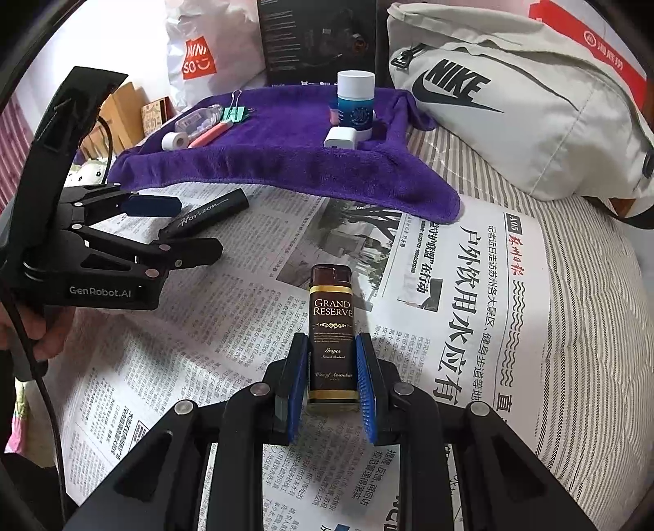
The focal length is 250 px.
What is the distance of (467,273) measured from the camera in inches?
5.57

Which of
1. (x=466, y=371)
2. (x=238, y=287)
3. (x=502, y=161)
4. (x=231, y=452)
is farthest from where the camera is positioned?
(x=502, y=161)

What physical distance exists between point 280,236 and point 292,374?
10.5cm

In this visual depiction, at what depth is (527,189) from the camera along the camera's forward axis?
192 millimetres

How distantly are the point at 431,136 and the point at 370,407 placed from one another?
300mm

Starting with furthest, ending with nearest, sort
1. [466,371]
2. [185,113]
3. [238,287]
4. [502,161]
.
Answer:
[185,113] → [502,161] → [238,287] → [466,371]

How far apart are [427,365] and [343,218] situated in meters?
0.112

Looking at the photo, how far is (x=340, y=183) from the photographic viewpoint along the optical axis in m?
0.176

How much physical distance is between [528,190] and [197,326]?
316 millimetres

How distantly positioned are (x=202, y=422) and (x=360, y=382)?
0.204 ft

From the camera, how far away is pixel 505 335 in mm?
118

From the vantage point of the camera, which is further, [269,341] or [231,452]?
[269,341]

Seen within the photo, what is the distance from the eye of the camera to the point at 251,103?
311 mm

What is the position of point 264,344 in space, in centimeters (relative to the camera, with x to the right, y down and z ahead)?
(-3.5, 3.5, 12.5)

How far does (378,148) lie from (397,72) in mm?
250

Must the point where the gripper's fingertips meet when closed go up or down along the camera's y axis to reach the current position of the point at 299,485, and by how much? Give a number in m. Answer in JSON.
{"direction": "down", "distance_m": 0.056}

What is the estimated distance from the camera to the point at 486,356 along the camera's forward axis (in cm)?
11.4

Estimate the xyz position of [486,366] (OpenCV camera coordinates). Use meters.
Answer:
(0.083, 0.047, 0.111)

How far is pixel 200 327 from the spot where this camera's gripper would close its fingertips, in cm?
7.8

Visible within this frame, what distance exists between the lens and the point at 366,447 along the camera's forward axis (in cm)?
9.2

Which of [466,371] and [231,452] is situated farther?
[466,371]

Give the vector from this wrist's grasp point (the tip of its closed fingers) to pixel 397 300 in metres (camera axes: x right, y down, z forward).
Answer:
(0.035, -0.024, 0.008)

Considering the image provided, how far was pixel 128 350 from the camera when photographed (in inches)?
4.58

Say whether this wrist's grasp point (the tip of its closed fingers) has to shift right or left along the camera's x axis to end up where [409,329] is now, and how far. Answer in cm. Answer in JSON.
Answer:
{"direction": "right", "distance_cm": 4.0}

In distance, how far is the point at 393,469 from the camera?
84 millimetres

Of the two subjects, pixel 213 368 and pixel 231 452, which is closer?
pixel 231 452

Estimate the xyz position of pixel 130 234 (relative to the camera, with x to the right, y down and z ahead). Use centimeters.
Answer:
(-19.7, -4.3, 18.5)
